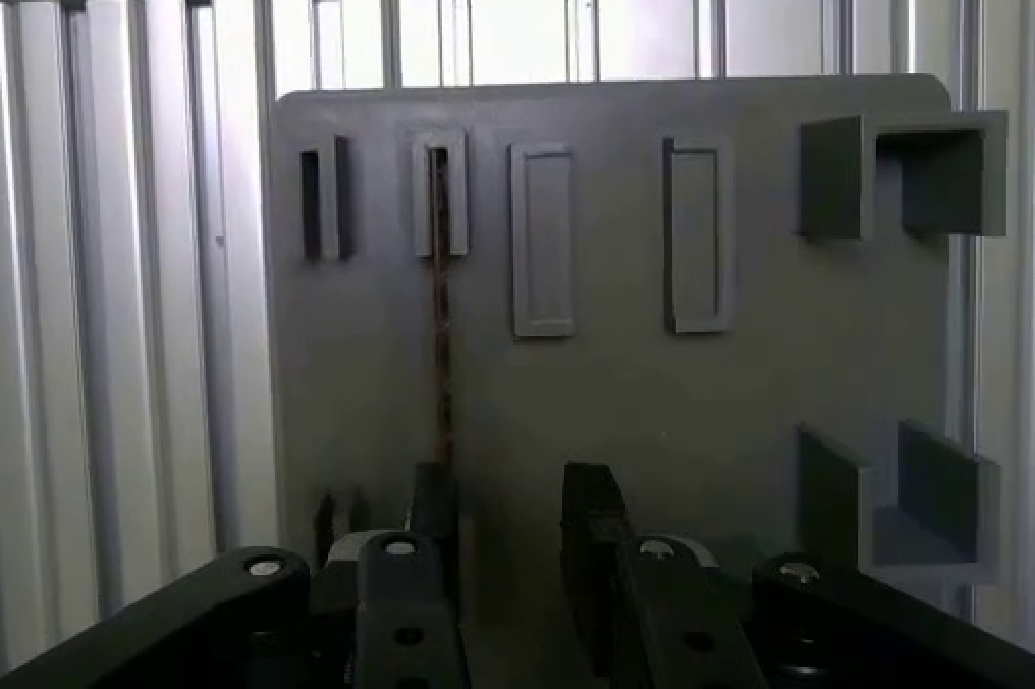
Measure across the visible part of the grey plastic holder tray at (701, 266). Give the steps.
Physical span ≈ 20.4 cm
Edges: (280, 402), (944, 380)
Span in the image = √((944 - 280)² + (402 - 380)²) = 664 px
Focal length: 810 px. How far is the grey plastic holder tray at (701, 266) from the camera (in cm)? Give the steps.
Distance from the camera = focal length × physical span / span in the image = 810 × 20.4 / 664 = 24.9 cm
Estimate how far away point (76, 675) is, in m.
0.082
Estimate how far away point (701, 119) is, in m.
0.239
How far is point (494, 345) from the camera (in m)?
0.246
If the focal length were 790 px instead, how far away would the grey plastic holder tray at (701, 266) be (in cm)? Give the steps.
Distance from the camera = focal length × physical span / span in the image = 790 × 20.4 / 664 = 24.3 cm
